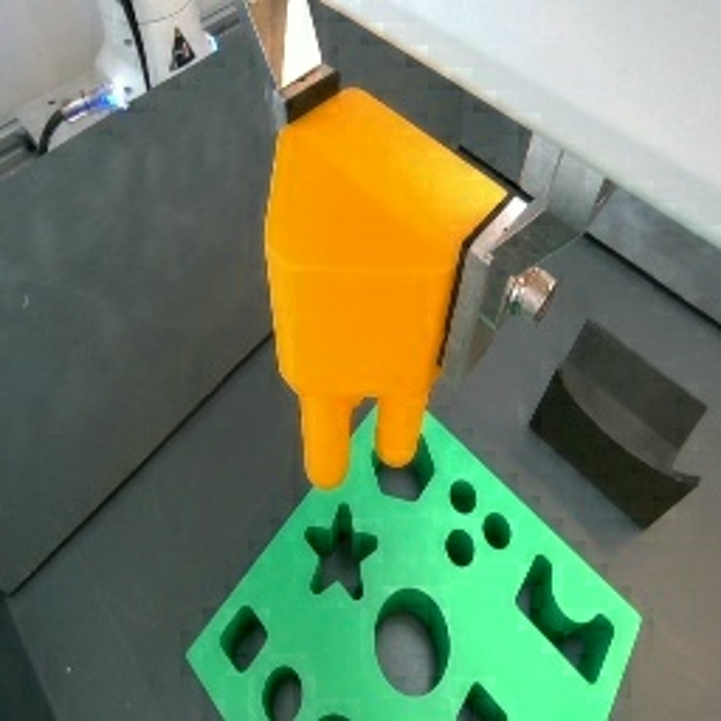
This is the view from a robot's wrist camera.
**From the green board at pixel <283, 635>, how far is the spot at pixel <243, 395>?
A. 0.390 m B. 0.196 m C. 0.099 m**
B. 0.196 m

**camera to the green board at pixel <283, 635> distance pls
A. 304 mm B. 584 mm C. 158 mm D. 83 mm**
A. 304 mm

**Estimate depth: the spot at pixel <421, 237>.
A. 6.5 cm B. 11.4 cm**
B. 11.4 cm

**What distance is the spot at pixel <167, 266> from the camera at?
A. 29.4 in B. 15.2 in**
B. 15.2 in

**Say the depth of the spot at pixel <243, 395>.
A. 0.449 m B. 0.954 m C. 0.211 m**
A. 0.449 m

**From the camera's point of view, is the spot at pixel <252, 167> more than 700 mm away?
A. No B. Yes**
A. No

